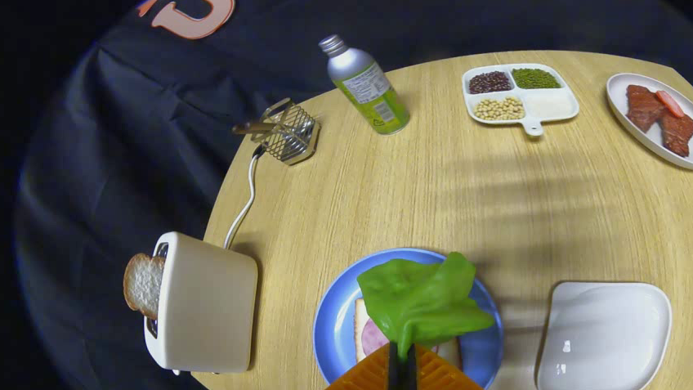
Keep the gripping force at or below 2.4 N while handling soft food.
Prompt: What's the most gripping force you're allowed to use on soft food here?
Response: 2.4 N

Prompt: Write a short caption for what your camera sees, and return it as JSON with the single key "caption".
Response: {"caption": "A gripper holds a green leaf over a blue plate on a wooden table"}

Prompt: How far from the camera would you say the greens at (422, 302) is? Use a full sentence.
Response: The camera depth at the greens at (422, 302) is 13.4 cm.

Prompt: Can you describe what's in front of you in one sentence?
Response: I'm holding a green leaf above a blue plate with bread on it, on a wooden table that also has a white toaster, a green and silver bottle, a wire basket and several white dishes, some with food.

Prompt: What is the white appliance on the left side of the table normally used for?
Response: It is used for toasting slices of bread.

